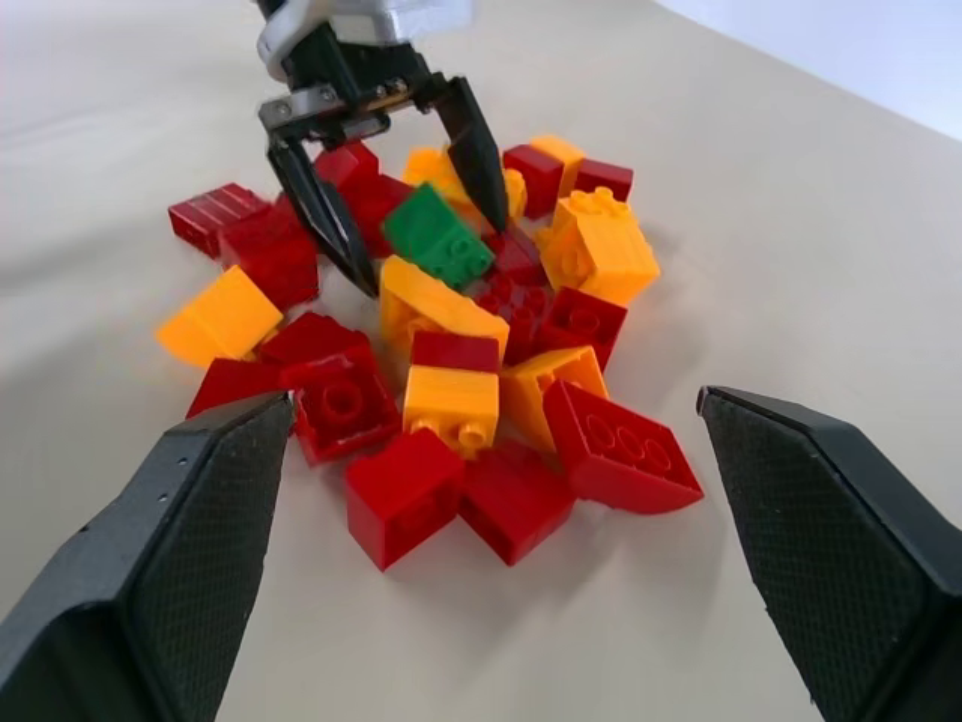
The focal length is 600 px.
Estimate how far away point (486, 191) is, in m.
0.27
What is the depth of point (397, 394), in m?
0.23
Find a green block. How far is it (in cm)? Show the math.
Pixel: (426, 232)
Endpoints: (401, 205), (470, 280)
Span in the image = sqrt((470 - 401)^2 + (280 - 205)^2) = 102 px
Physical span: about 4.2 cm
Depth = focal length * physical span / span in the image = 600 * 4.2 / 102 = 24.7 cm
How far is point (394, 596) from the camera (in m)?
0.18
